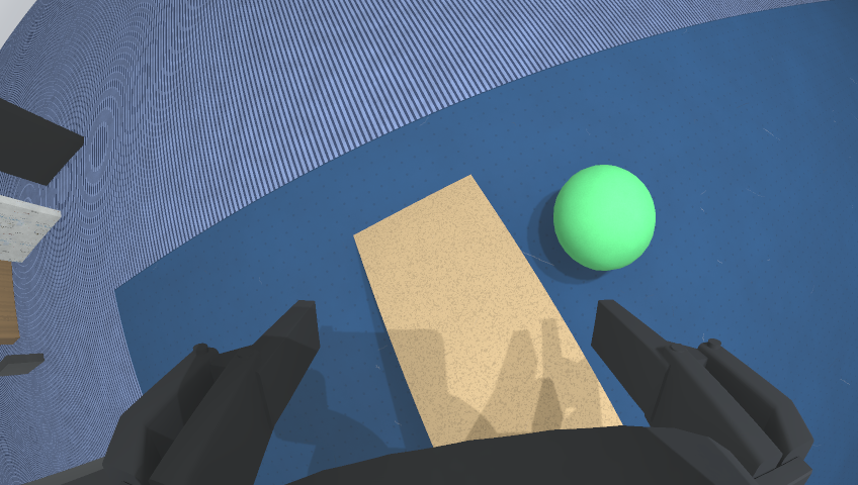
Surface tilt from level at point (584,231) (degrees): 50
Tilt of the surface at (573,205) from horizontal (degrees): 54
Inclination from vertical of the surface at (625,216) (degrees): 81
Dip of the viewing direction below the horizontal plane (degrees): 80
